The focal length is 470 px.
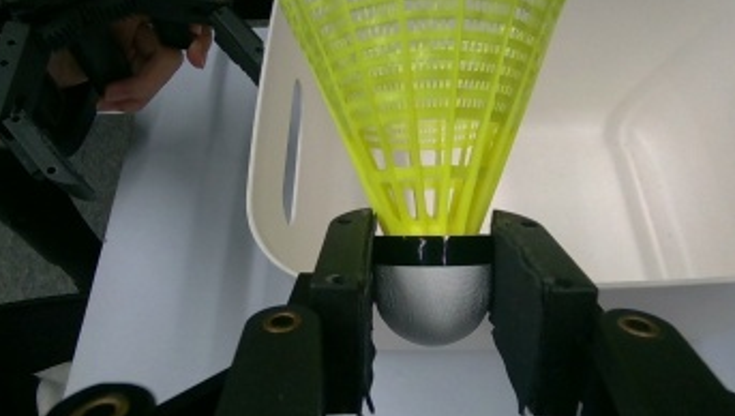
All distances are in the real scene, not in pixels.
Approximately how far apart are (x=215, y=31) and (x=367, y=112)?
0.181 m

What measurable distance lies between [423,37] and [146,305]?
0.294m

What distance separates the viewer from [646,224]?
30.8 centimetres

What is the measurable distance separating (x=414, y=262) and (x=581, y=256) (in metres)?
0.250

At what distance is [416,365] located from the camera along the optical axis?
0.923ft

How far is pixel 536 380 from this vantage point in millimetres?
73

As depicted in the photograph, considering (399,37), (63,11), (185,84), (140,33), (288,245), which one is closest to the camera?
(399,37)

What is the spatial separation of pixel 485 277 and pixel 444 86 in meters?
0.038

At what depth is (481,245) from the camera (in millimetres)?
93

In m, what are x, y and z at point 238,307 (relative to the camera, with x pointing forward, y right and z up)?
(0.307, -0.084, -0.065)

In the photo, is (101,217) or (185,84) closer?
(185,84)

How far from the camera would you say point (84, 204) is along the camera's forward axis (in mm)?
1151

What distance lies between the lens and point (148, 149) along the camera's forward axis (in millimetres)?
371

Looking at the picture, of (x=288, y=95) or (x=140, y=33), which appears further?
(x=140, y=33)

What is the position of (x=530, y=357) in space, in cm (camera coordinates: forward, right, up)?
(7.4, 2.6, -2.4)

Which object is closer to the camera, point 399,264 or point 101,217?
point 399,264

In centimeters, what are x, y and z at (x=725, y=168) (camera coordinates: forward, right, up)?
(26.5, 21.1, 2.3)

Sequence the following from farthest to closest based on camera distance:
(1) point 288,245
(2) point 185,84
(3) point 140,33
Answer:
(2) point 185,84
(3) point 140,33
(1) point 288,245

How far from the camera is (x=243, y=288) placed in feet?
1.027

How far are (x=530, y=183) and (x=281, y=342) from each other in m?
0.297

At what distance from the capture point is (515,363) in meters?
0.081

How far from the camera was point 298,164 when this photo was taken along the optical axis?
24.8cm

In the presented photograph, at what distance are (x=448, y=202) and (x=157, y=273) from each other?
0.283 m
